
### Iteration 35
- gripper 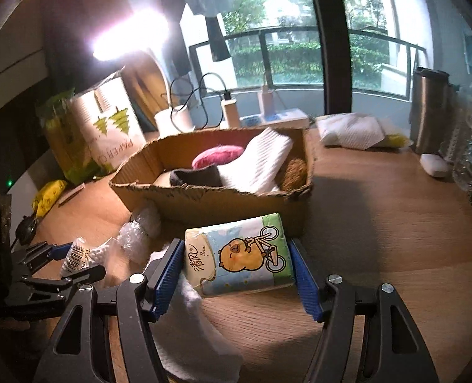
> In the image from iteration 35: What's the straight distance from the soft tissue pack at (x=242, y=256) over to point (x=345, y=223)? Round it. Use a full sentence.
The distance of the soft tissue pack at (x=242, y=256) from point (x=345, y=223) is about 15 centimeters.
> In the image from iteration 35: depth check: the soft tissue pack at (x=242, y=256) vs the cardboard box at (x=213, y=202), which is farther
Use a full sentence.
Between the soft tissue pack at (x=242, y=256) and the cardboard box at (x=213, y=202), the object deeper in the scene is the cardboard box.

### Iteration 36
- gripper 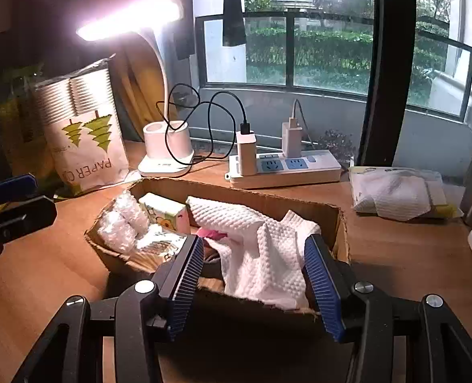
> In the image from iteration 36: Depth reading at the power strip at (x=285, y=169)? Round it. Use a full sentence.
The camera is separated from the power strip at (x=285, y=169) by 40 centimeters.
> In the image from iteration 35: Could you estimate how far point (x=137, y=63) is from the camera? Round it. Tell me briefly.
Along the camera's viewing axis, point (x=137, y=63) is 37 centimeters out.
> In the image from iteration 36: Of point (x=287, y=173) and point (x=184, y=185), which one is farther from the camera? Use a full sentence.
Of point (x=184, y=185) and point (x=287, y=173), the camera is farther from point (x=287, y=173).
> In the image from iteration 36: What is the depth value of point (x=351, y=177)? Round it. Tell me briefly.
The depth of point (x=351, y=177) is 38 centimeters.
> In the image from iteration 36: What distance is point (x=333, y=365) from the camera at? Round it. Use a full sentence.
Relative to the camera, point (x=333, y=365) sits at a depth of 17 centimeters.
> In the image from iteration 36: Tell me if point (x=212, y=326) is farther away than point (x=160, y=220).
No
